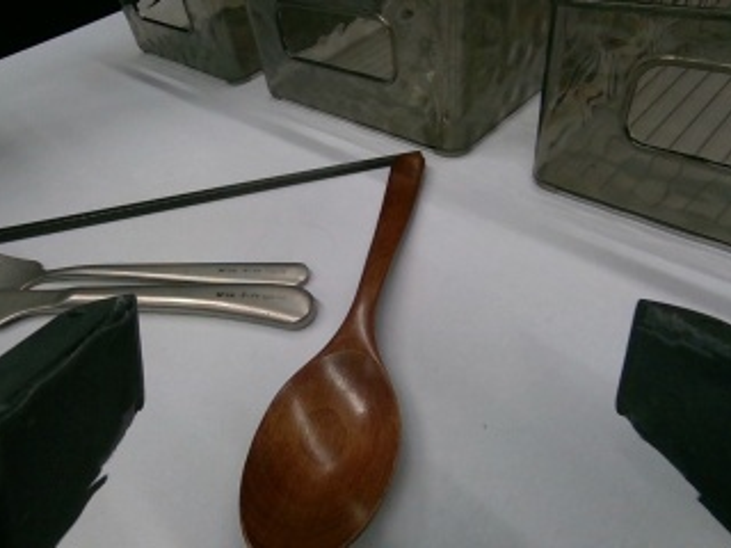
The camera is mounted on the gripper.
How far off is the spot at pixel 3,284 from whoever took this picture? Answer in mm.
approximately 217 mm
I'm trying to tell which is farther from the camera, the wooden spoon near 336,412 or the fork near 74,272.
the fork
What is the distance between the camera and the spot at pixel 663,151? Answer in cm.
approximately 17.7 cm
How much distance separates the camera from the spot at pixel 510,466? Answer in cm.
approximately 13.7 cm
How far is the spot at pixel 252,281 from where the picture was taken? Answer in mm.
approximately 198 mm
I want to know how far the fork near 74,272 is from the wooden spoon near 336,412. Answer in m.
approximately 0.148 m
